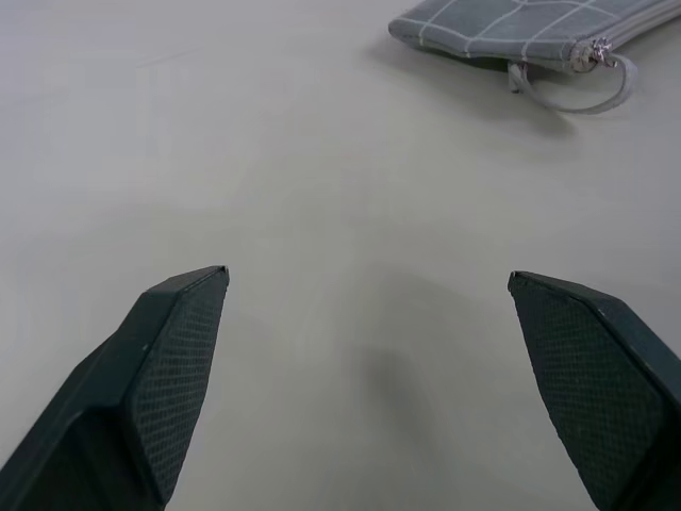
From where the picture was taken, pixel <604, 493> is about 6.5 centimetres away.
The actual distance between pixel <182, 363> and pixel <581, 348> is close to 6.9 centimetres.
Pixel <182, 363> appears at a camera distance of 7.2 centimetres.
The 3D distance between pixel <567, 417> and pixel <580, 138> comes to 14.5 centimetres.
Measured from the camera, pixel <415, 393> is 11.4 centimetres away.
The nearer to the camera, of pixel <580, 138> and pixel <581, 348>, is pixel <581, 348>.
